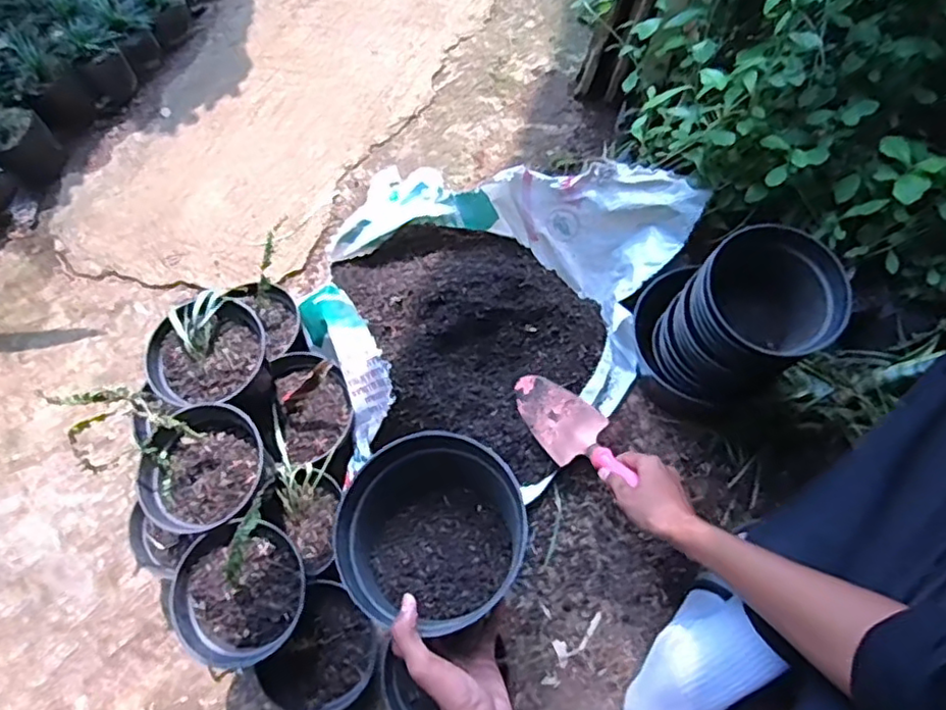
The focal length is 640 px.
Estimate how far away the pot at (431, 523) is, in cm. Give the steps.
Opposite edges: (431, 431), (431, 639)
Real size ≈ 20.7 cm
Size in the image = 639 - 431 = 208 px
Depth = focal length · real size / size in the image = 640 · 20.7 / 208 = 63.7 cm
